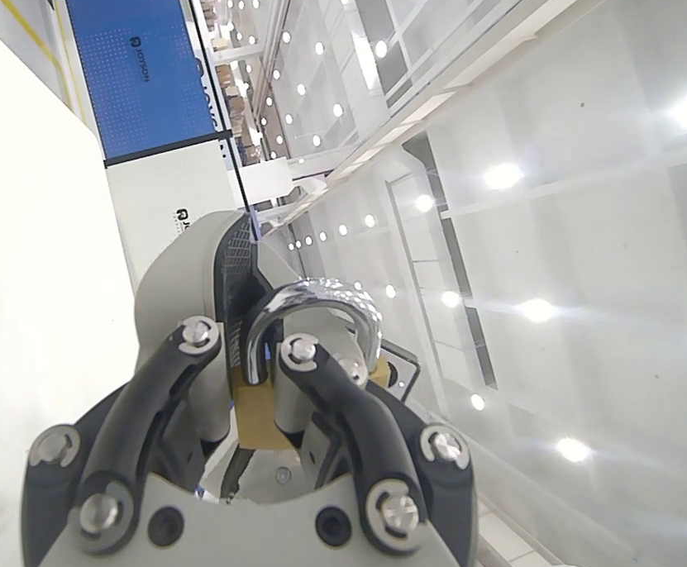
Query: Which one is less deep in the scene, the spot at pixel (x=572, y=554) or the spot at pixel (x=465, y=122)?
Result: the spot at pixel (x=465, y=122)
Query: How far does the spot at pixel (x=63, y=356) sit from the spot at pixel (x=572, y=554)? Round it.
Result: 10.1 m
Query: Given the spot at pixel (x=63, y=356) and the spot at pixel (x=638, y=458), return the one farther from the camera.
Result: the spot at pixel (x=638, y=458)
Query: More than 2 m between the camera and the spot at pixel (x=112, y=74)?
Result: yes
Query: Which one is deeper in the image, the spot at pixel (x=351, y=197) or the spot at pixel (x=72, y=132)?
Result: the spot at pixel (x=351, y=197)
